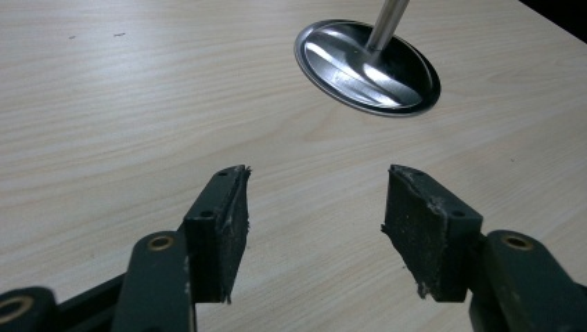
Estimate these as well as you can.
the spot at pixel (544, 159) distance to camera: 0.270 m
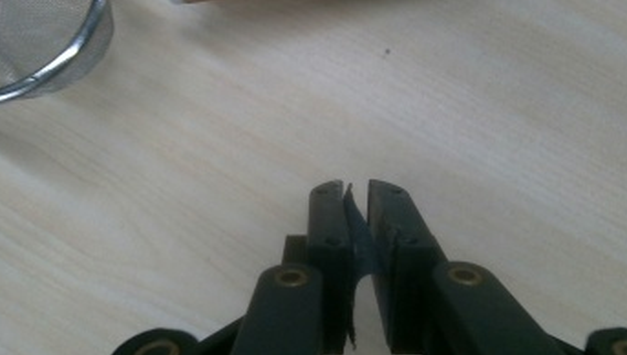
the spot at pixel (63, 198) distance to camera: 0.145 m
